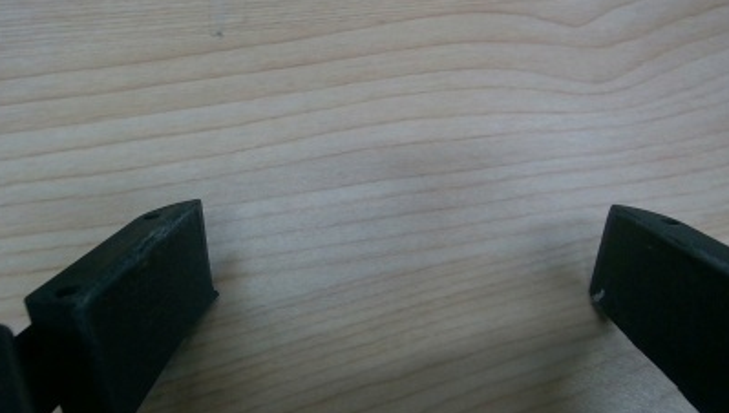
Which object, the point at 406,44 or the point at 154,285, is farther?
the point at 406,44

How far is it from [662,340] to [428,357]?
0.145ft

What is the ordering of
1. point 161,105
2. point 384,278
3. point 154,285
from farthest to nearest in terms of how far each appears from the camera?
point 161,105
point 384,278
point 154,285

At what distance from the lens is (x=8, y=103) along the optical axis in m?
0.118

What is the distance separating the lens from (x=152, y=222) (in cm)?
7.3

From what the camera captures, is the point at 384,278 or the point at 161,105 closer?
the point at 384,278

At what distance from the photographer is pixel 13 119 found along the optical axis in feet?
0.379

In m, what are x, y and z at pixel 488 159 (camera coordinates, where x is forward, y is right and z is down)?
(0.111, 0.035, -0.013)

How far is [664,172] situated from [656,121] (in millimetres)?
18

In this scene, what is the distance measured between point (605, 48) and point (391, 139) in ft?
0.262

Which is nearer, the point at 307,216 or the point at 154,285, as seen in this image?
the point at 154,285

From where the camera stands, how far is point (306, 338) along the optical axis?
0.091 m

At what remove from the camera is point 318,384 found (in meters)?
0.087

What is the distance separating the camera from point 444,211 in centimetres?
10.4

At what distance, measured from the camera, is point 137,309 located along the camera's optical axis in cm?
6.3

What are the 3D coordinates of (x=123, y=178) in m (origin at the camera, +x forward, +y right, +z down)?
(0.108, -0.066, -0.008)

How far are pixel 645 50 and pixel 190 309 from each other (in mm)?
154

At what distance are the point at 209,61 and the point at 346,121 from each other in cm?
5.0

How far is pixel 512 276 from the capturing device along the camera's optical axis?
0.097m

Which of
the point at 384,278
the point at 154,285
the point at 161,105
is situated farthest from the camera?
the point at 161,105

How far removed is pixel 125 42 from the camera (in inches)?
5.06

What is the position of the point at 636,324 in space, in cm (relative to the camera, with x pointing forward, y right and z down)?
(7.5, 5.2, 2.2)

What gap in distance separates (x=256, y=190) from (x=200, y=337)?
1.52 inches
